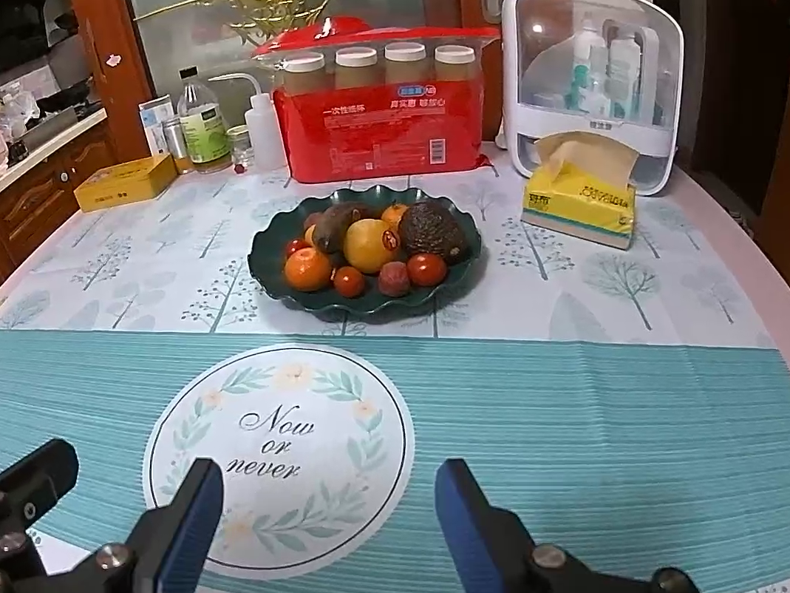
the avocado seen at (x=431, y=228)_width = 65 mm
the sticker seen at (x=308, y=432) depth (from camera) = 326 mm
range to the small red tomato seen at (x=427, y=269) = 401 mm
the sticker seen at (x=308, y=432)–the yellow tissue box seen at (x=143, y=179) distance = 588 mm
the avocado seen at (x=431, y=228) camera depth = 406 mm
